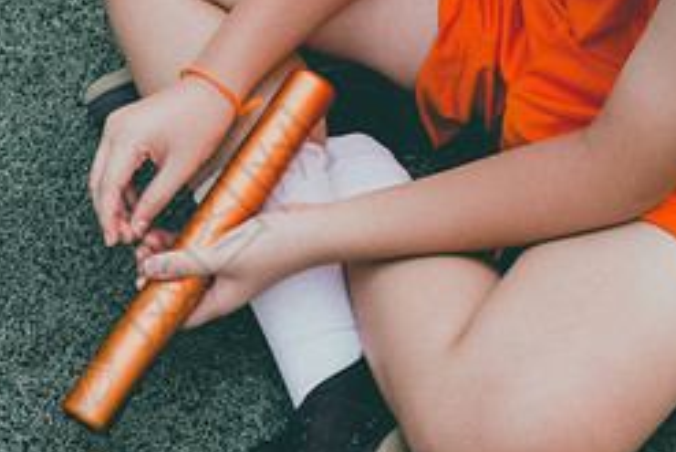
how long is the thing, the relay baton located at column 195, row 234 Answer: approx. 30.2 cm
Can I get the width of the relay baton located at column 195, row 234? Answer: approx. 3.7 cm
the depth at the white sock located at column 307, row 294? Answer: approx. 93.8 cm
